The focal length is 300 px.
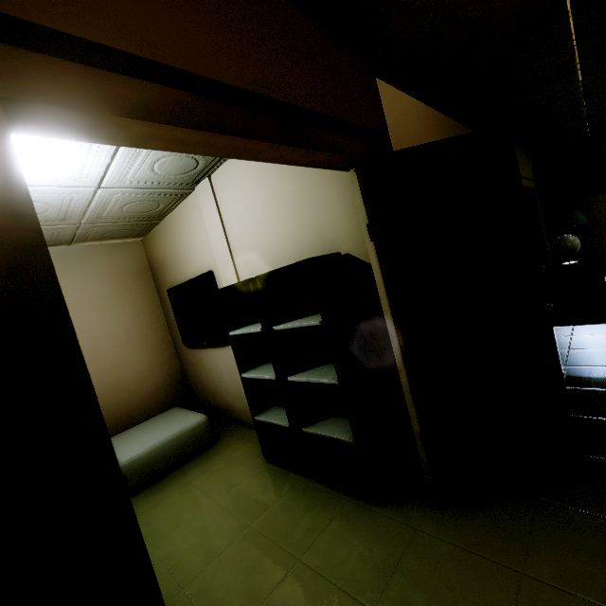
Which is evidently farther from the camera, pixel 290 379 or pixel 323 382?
pixel 290 379

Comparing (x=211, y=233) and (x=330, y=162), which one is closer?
(x=330, y=162)

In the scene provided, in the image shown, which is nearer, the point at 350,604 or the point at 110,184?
the point at 350,604

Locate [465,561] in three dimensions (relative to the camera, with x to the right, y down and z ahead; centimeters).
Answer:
(81, 129, 151)

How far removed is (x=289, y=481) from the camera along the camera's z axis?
2.49 meters

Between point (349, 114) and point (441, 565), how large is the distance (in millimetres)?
2344

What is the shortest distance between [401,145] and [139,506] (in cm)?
583

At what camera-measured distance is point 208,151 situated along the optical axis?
1.13 metres

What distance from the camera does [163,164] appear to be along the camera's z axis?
2.54m

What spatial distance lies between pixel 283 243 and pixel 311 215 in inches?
15.4

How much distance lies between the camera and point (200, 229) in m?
3.38

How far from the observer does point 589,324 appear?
13.2 ft

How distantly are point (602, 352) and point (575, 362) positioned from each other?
342 millimetres

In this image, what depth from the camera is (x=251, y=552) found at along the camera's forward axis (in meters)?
1.91

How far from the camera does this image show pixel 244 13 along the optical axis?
3.77 feet

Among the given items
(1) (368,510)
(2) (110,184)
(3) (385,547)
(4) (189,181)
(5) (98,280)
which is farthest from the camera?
(5) (98,280)

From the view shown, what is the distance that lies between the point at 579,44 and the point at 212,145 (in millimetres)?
3242

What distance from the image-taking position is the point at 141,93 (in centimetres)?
87

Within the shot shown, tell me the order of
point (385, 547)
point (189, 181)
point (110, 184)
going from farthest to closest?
point (189, 181), point (110, 184), point (385, 547)

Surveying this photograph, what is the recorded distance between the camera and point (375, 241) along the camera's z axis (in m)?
1.76

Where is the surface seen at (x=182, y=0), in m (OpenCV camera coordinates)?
(-0.39, -0.97, 0.97)

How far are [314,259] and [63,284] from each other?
3.73 m

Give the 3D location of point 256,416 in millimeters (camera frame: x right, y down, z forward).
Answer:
(-438, 1058, 2832)
